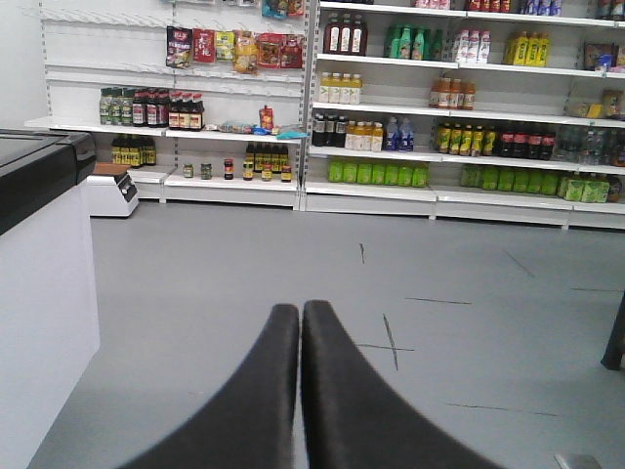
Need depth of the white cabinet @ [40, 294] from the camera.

0.83 m

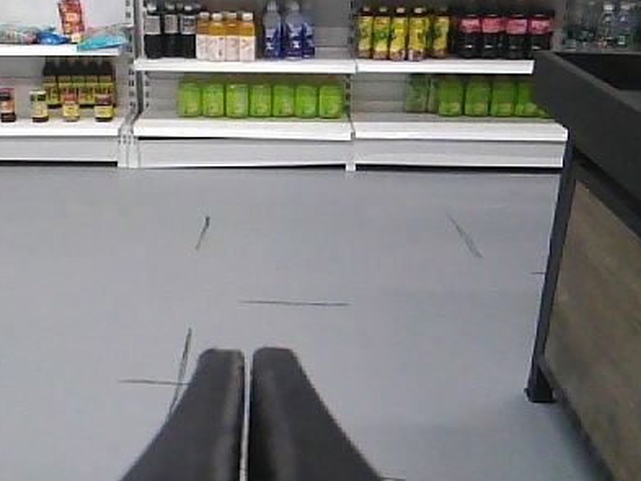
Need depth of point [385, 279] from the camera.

2.33 m

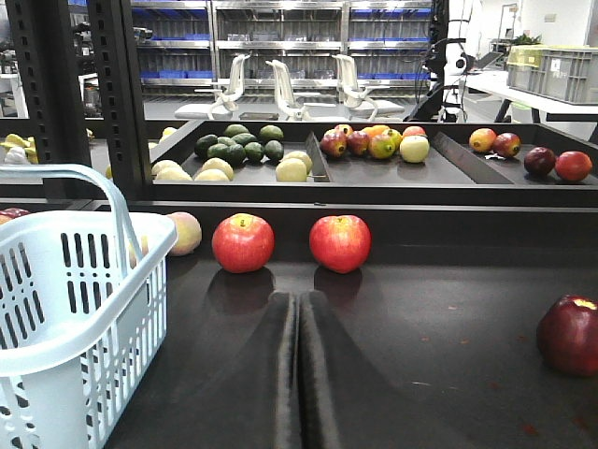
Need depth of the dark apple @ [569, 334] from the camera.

0.49 m

